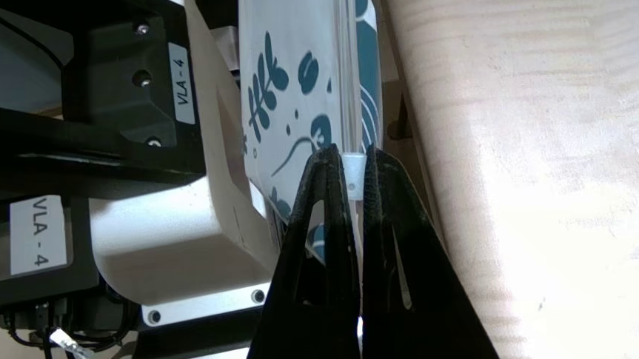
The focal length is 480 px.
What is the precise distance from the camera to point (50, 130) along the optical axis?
0.539 ft

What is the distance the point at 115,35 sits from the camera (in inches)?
8.88

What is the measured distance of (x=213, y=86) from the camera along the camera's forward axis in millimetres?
279

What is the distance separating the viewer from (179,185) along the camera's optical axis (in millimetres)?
219

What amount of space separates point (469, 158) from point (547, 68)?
3.53 inches

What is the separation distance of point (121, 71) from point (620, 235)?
0.321 meters

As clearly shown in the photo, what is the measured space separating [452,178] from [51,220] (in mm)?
360

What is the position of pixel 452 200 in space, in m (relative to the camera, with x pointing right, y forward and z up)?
(0.096, 0.354, -0.015)

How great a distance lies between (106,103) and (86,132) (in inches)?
1.80

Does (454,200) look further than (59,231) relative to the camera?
No

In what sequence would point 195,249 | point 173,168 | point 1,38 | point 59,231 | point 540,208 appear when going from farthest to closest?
point 1,38 > point 59,231 > point 540,208 > point 195,249 > point 173,168

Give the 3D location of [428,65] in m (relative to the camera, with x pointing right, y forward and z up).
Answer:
(0.084, 0.375, 0.089)

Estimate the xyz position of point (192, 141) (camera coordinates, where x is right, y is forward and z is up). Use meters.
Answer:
(-0.059, 0.220, 0.018)

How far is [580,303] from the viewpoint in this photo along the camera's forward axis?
0.314 metres

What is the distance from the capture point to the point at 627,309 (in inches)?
12.19

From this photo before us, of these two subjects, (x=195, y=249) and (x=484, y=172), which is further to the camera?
(x=484, y=172)

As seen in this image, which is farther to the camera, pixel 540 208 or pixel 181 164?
pixel 540 208

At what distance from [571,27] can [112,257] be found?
0.352m

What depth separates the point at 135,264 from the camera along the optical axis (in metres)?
0.251

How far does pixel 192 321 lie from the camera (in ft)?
1.453

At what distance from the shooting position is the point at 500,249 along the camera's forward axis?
0.331 m

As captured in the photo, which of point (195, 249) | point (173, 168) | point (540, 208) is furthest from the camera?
point (540, 208)

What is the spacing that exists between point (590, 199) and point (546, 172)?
33 mm
